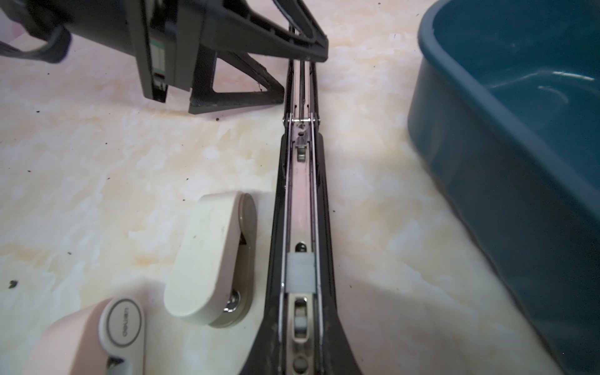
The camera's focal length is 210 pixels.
1. Split the photo with one vertical cut so the small pink stapler near <97, 337> and the small cream stapler near <211, 256> land in different parts: is the small cream stapler near <211, 256> in the right or left part?
right
2. Picture this frame reflected across its vertical center line. On which side of the small cream stapler near <211, 256>, right or left, does the small pink stapler near <97, 337> land?
right
3. Tapping the blue bin near <487, 129> on its left edge sends it which way, away from the centre or toward the centre of the image?
away from the centre
4. To hide the part of the blue bin near <487, 129>, which half of the photo should you cover, the right or left?
right
